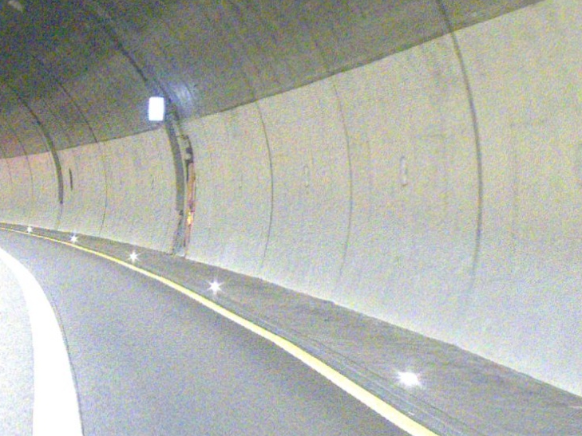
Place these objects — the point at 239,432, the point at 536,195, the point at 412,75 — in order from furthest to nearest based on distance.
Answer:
the point at 412,75, the point at 536,195, the point at 239,432

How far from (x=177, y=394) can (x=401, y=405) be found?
173 cm

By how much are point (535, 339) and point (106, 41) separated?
4843cm

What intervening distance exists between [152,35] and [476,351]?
36.2m

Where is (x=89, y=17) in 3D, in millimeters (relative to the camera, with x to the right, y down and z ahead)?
(-5108, -5074, 69183)

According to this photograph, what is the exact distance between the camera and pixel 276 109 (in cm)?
4715

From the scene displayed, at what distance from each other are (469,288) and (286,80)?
17.0 meters

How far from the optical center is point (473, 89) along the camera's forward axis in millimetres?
27303

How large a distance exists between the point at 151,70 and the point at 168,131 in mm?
4632

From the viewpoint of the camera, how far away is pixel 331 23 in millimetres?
36114

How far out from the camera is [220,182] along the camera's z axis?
6017 cm

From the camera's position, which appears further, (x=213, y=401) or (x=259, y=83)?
(x=259, y=83)

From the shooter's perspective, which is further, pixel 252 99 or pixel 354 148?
pixel 252 99

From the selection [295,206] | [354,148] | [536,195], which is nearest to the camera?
[536,195]

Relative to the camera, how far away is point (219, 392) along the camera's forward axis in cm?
2040

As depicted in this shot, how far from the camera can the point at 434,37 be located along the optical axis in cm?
2858

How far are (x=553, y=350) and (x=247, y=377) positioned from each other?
8.41 feet

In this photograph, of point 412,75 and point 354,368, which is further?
point 412,75

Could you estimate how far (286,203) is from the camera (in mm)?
47884

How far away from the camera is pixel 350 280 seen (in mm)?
37011

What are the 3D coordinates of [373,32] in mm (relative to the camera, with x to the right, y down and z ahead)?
(981, -2208, 32782)

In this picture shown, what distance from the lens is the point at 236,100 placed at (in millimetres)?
53068

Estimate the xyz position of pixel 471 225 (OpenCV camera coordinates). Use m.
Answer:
(1.84, 0.08, 28.10)
